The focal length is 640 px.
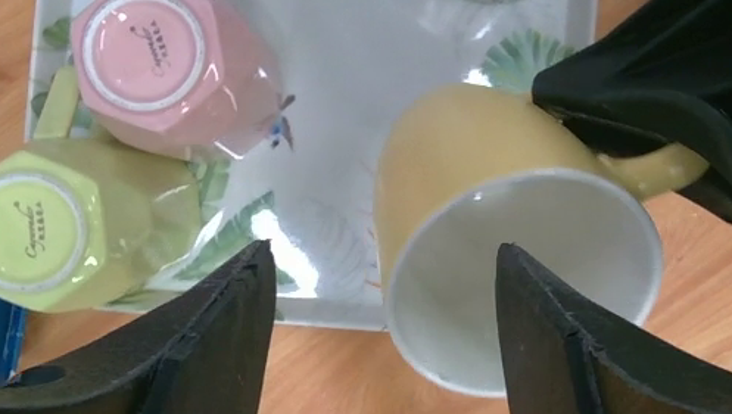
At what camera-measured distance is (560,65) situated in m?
0.221

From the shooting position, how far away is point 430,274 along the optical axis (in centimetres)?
18.8

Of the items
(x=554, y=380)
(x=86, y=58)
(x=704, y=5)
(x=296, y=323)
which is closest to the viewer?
(x=554, y=380)

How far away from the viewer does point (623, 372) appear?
0.078m

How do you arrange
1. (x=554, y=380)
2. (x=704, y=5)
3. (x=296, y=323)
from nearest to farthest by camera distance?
(x=554, y=380), (x=704, y=5), (x=296, y=323)

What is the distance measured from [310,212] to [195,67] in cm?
13.6

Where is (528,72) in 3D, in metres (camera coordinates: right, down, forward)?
(0.095, -0.079, 0.367)

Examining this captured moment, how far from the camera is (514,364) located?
0.126 metres

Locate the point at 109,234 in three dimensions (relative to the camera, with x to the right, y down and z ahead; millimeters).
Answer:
(-102, 11, 258)

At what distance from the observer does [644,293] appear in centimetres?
18.5

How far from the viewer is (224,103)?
26.6 cm

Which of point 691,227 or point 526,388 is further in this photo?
point 691,227

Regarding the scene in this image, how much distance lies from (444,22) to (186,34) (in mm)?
166

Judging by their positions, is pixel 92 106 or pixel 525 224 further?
pixel 92 106

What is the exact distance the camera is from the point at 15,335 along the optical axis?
34.0 cm

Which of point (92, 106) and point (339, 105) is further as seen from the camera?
point (339, 105)

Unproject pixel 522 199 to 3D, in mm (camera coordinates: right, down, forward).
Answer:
(45, -2, 181)

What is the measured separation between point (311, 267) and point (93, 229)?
14.0cm

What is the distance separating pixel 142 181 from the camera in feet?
0.939

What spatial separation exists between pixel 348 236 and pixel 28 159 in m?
0.172

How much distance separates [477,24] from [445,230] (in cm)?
21.8

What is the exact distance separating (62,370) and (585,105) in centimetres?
16.5

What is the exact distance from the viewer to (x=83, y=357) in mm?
84
